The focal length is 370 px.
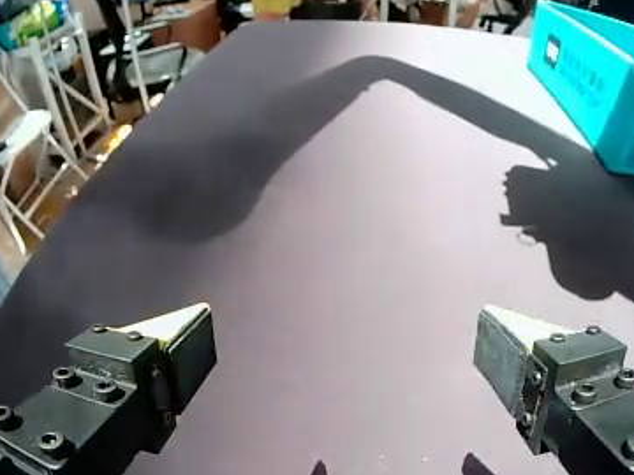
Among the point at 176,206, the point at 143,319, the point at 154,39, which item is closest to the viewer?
the point at 143,319

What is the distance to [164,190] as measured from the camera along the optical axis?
369mm

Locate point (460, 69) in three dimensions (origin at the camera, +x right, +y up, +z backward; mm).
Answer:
(254, 293, -572)

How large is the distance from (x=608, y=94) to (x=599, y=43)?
0.244 ft

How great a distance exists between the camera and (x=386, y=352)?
0.795ft

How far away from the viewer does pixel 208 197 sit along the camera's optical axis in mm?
358

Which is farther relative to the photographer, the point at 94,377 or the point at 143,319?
the point at 143,319

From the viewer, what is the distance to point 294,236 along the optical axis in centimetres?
32.0

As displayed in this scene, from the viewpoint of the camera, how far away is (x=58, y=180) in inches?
64.37

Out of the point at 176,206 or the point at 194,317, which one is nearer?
the point at 194,317

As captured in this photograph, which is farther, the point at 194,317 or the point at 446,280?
the point at 446,280

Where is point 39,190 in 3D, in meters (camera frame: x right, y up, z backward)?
(-1.503, 0.177, -1.586)

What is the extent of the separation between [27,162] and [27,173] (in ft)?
0.19

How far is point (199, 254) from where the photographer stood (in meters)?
0.31

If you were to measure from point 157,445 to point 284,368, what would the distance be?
0.17m

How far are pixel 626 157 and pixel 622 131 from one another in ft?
0.12

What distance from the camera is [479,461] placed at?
0.597 feet

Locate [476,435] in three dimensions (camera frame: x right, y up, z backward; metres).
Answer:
(0.095, -0.129, -0.194)

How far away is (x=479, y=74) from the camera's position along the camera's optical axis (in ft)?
1.82

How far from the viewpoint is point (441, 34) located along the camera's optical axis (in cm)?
72.6

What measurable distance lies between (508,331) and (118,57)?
5.898 ft

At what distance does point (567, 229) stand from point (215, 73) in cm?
58.1

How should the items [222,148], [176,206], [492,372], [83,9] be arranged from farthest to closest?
[83,9], [222,148], [176,206], [492,372]
